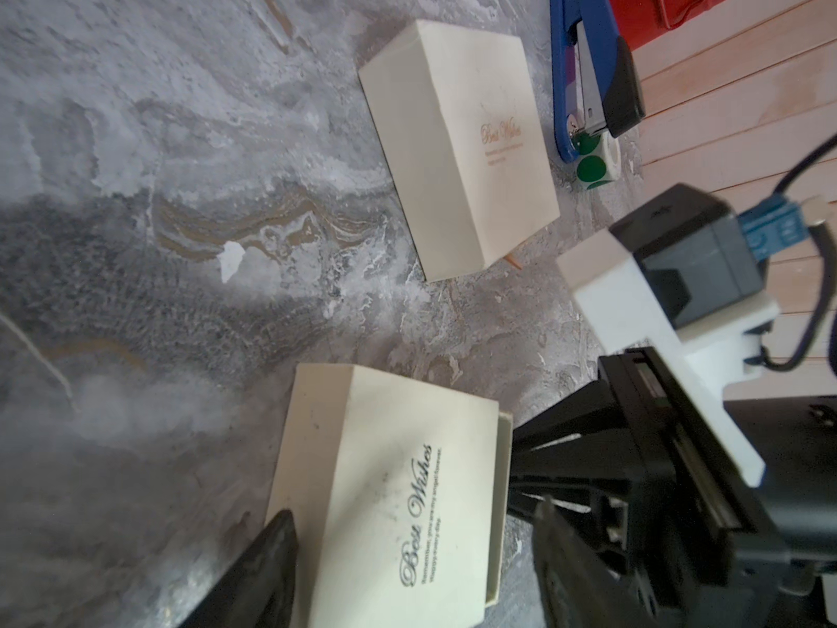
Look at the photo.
fingertip aim correction toward the cream cardboard drawer-style jewelry box at pixel (447,86) ... 1.3 cm right; 10.3 cm up
the blue stapler at pixel (597,83) relative offset (hand frame) ... 14.8 cm right; 12.0 cm up; 27.2 cm forward
the cream cardboard drawer-style jewelry box at pixel (447,86) z-depth ... 13.8 cm
